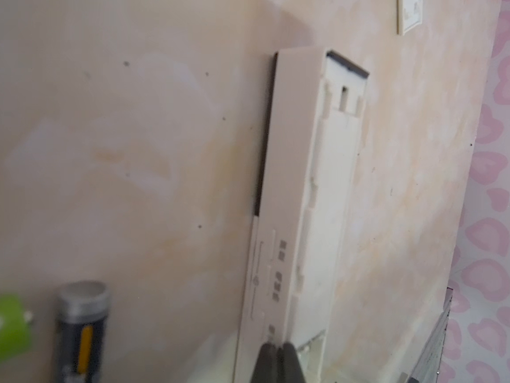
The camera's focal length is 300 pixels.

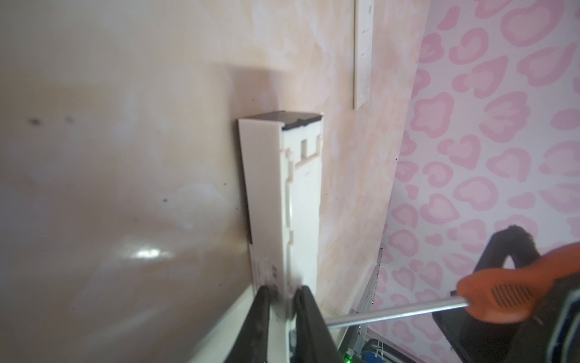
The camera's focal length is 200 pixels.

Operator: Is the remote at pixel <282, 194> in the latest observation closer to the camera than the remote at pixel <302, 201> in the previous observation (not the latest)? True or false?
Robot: true
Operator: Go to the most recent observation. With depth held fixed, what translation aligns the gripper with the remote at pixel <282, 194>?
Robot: right: 0.1 centimeters; up: 5.3 centimeters
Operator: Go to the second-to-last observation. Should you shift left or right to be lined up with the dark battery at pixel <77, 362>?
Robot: left
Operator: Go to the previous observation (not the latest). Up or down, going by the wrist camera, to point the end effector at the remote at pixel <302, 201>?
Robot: up
